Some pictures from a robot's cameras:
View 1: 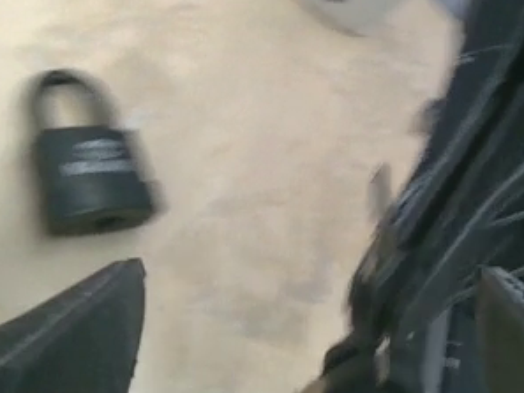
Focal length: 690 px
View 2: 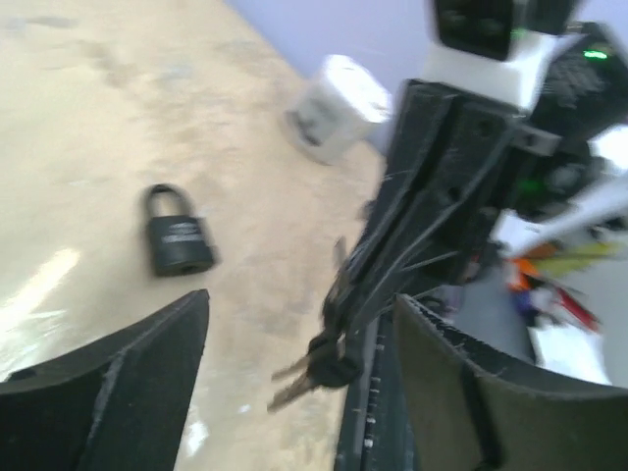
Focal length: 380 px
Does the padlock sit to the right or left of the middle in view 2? left
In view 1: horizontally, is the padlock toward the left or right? left
